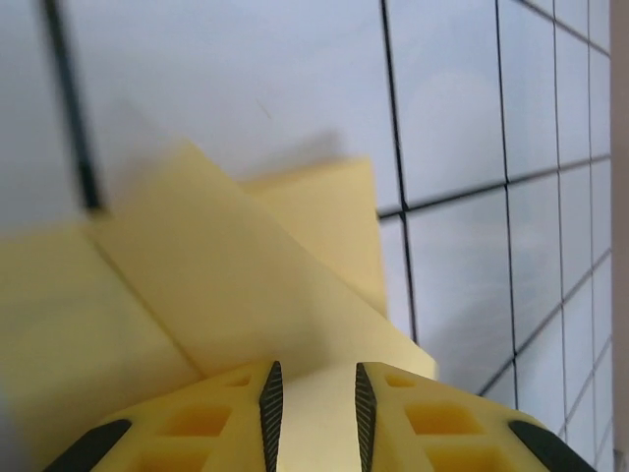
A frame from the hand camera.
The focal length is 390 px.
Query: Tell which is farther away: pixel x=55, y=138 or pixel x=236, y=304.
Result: Pixel x=236, y=304
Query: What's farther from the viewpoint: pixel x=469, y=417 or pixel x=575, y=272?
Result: Pixel x=575, y=272
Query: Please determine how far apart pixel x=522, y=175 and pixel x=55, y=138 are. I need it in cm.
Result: Roughly 23.0 cm
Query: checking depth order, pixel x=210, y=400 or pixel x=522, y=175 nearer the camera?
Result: Pixel x=210, y=400
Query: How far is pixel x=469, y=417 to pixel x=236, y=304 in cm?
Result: Roughly 5.5 cm
